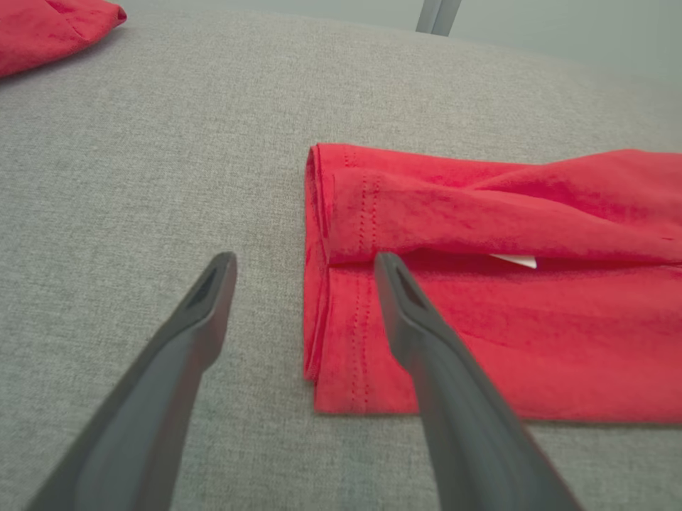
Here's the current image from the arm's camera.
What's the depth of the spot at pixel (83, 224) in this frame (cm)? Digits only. 14.4
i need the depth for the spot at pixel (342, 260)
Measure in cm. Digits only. 14.0
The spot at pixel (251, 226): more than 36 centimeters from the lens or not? No.
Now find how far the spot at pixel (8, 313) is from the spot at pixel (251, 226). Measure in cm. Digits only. 10.5
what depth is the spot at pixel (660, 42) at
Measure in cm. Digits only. 72.2
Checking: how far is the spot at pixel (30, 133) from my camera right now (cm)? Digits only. 16.9
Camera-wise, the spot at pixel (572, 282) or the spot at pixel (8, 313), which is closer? spot at pixel (8, 313)
